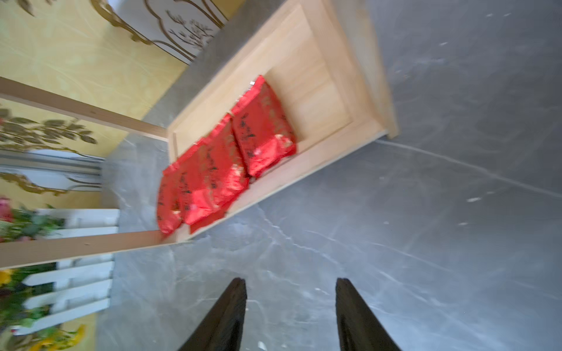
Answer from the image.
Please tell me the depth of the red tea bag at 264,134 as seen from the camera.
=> 7.4in
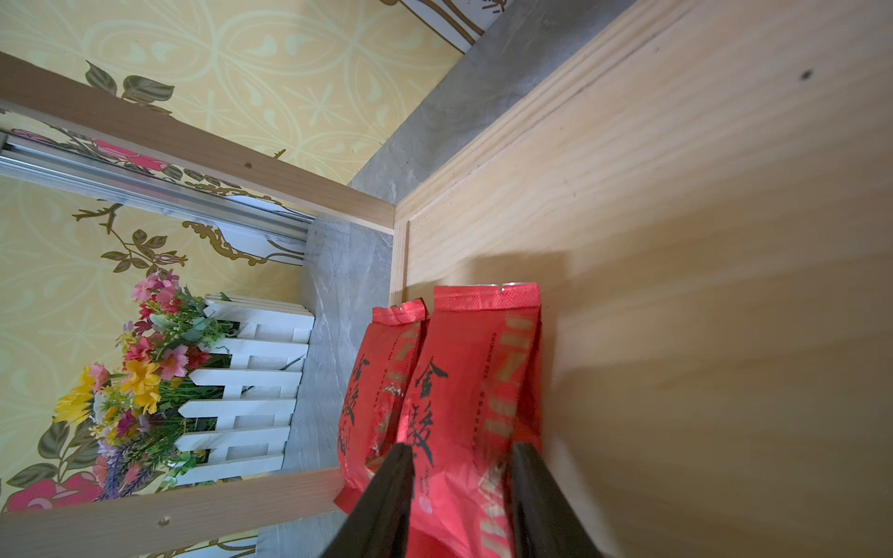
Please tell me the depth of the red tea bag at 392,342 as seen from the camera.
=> 6.5in
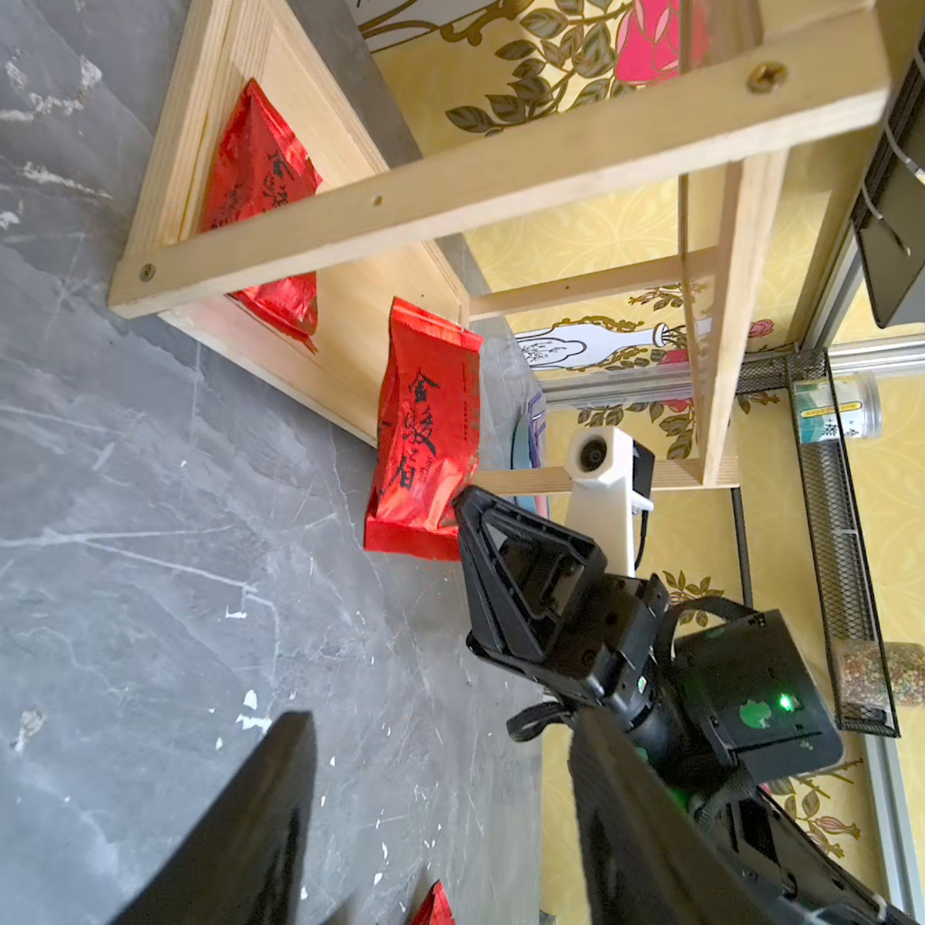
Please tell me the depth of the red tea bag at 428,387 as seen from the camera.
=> 9.3in
